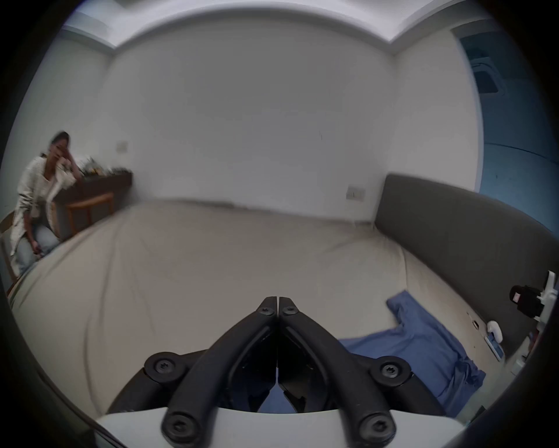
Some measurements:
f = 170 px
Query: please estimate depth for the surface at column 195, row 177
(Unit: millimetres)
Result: Approximately 1163 millimetres.
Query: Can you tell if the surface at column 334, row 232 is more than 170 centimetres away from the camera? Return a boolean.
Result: False
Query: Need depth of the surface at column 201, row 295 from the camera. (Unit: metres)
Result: Approximately 0.401 metres.
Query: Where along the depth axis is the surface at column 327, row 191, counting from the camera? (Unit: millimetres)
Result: Approximately 1265 millimetres.
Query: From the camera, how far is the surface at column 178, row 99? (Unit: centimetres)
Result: Approximately 92.7 centimetres.
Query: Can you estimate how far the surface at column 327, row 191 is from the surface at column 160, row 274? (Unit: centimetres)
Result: Approximately 121.0 centimetres.
